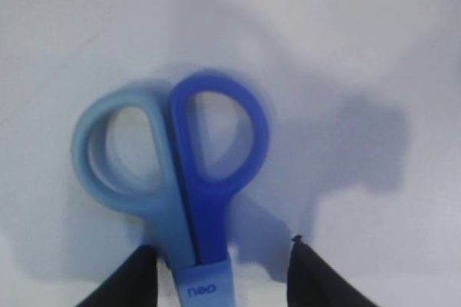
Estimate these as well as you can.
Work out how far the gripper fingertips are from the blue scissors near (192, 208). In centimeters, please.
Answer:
About 2.6 cm from the blue scissors near (192, 208).
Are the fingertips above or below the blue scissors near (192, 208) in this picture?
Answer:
In the picture, the fingertips are below the blue scissors near (192, 208).
